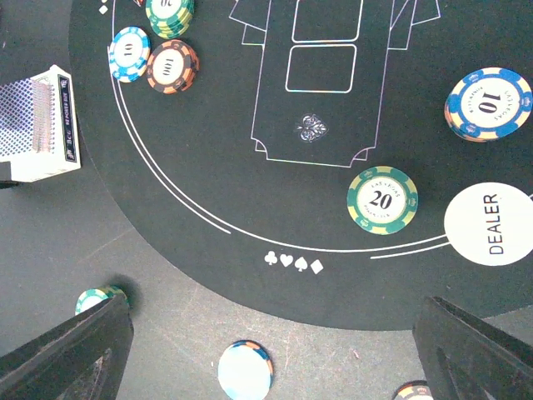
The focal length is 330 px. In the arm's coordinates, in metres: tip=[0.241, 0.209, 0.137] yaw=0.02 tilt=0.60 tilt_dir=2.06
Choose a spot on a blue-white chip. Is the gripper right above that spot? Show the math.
Blue-white chip: at (130, 46)
Going straight down, the gripper lands at: (328, 264)
Error right in the image ≈ -0.159 m
Error up in the image ≈ 0.175 m
Image right, in the arm's axes = (cos(yaw), sin(yaw)) = (cos(0.02), sin(0.02)) = (1.000, 0.020)
Image up, in the arm's axes = (-sin(yaw), cos(yaw)) = (-0.020, 1.000)
Move = error right × image right + error up × image up = -0.159 × (1.000, 0.020) + 0.175 × (-0.020, 1.000) = (-0.163, 0.172) m
New position = tip + move = (0.241, 0.209) + (-0.163, 0.172) = (0.078, 0.381) m
Length of the move = √((-0.163)² + 0.172²) = 0.237 m
Lined up (within 0.02 m)? 0.237 ≥ 0.02, so no
